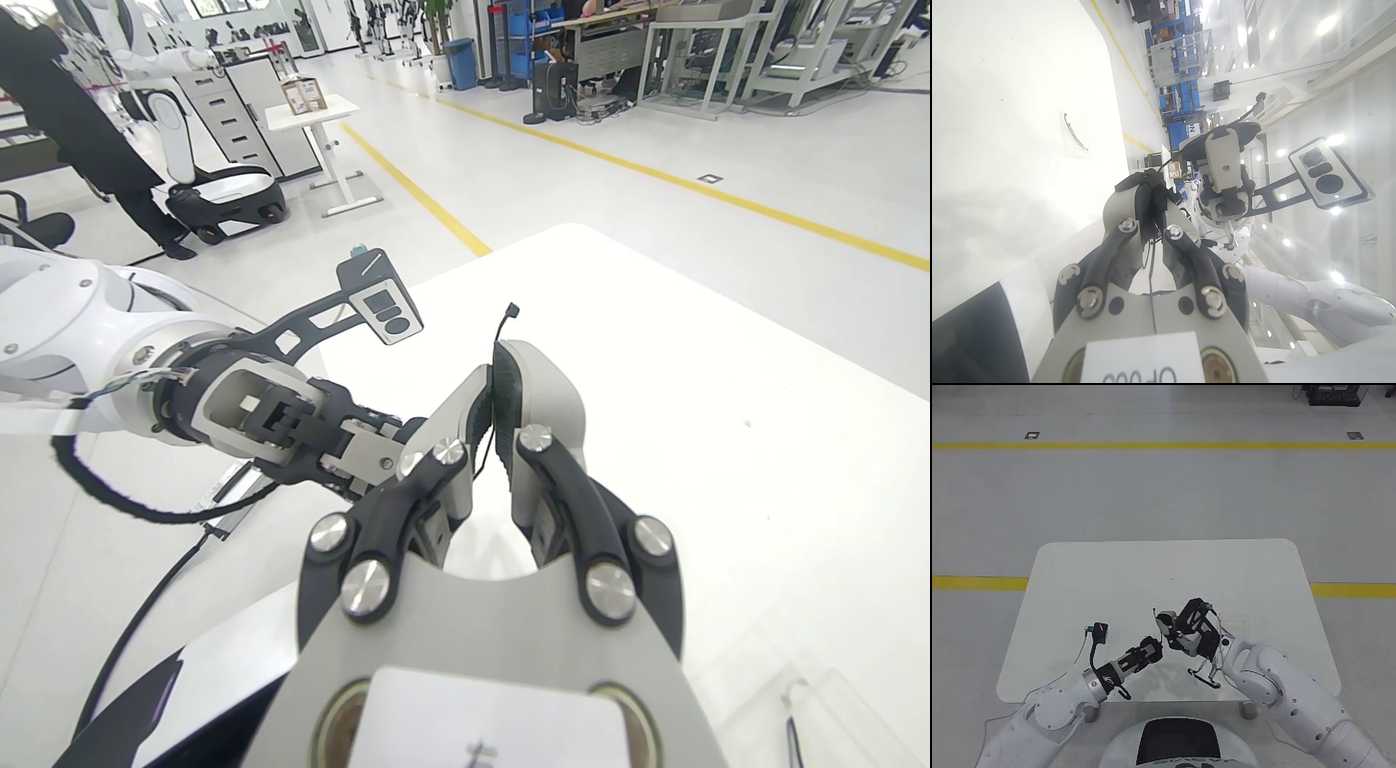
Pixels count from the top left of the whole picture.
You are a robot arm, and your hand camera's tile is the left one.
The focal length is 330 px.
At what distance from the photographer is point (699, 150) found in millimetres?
2541

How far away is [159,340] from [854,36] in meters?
5.022

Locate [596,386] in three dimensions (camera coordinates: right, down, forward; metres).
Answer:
(0.140, 0.037, 0.436)

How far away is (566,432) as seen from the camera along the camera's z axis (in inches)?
3.79

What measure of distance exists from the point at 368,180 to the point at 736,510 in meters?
3.535

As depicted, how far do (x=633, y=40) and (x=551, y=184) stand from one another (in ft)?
7.161

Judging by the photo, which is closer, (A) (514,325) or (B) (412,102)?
(A) (514,325)

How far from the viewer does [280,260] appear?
2.217 m

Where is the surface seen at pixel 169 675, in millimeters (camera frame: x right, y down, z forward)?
(-549, 535, 543)

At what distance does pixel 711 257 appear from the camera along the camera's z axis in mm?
1695

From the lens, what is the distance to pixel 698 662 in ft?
0.836

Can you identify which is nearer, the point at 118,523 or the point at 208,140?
the point at 118,523

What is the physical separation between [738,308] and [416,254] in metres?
1.884

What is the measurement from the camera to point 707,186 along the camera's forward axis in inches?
85.80

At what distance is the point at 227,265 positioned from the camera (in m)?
2.245

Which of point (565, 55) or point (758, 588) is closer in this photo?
point (758, 588)

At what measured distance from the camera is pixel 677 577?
0.203ft
